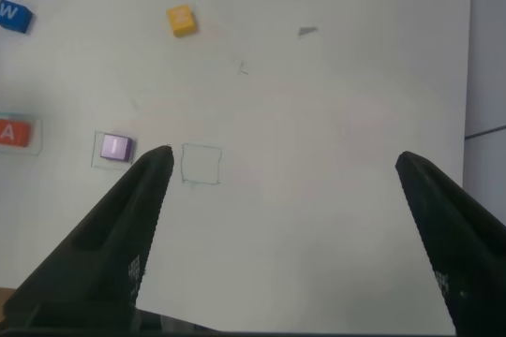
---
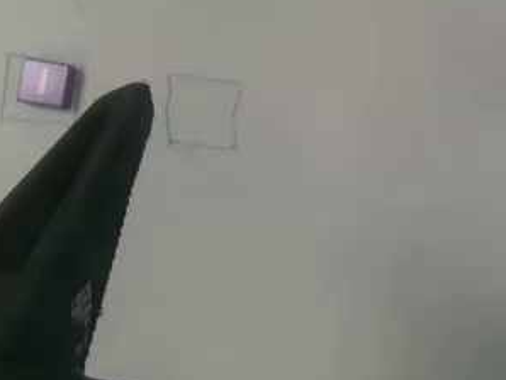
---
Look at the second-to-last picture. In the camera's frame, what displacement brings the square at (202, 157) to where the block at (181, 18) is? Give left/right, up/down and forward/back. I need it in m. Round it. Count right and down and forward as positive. [-0.03, -0.18, 0.00]
